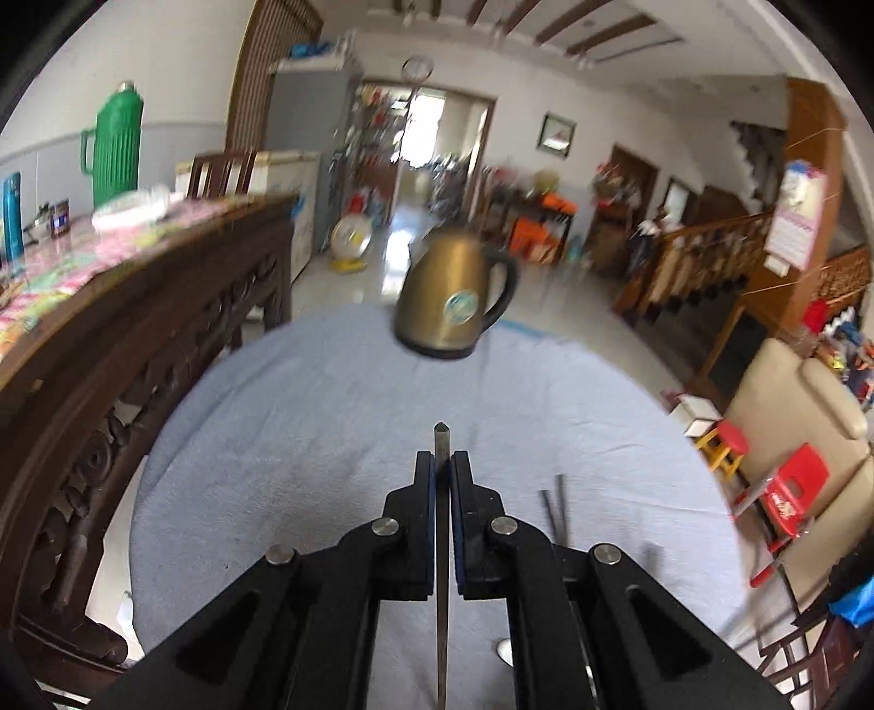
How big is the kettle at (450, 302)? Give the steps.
Actual span ~ 20.7 cm
Edges: (425, 354), (480, 243)
Apparent span = sqrt((480 - 425)**2 + (354 - 243)**2) = 124 px
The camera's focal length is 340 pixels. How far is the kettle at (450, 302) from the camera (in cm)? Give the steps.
Depth = focal length * actual span / apparent span = 340 * 20.7 / 124 = 56.8 cm
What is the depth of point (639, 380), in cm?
198.8
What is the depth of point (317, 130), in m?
2.004
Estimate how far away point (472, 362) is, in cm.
59.0
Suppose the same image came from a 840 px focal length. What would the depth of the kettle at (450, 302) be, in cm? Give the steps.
Depth = focal length * actual span / apparent span = 840 * 20.7 / 124 = 140.2 cm
